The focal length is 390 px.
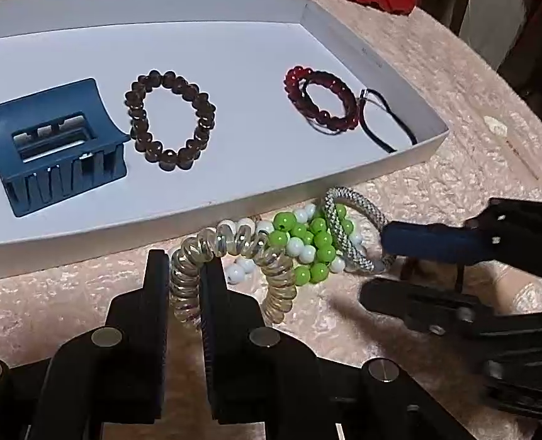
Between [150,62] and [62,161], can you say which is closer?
[62,161]

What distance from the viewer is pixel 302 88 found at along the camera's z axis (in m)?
0.284

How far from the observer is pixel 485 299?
23.6cm

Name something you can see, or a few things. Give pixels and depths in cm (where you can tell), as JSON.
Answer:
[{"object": "white tray", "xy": [403, 158], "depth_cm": 25.9}, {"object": "coiled hair tie", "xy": [186, 264]}]

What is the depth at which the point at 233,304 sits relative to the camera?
0.320 feet

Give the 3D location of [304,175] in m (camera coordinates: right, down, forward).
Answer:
(0.021, -0.027, 0.238)

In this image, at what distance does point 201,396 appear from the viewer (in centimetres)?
14.4

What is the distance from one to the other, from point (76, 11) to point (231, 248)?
0.804 ft

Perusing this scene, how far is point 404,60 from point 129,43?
326mm

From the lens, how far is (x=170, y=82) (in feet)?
0.773

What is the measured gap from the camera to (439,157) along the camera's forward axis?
1.035 feet

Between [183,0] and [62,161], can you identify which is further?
[183,0]

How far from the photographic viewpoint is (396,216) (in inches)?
9.84

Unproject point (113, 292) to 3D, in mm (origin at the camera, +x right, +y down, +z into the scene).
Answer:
(-66, 32, 154)

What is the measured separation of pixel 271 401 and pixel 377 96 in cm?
31.1

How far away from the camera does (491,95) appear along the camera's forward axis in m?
0.493

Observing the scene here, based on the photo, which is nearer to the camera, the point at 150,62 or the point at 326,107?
the point at 150,62

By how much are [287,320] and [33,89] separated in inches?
7.95
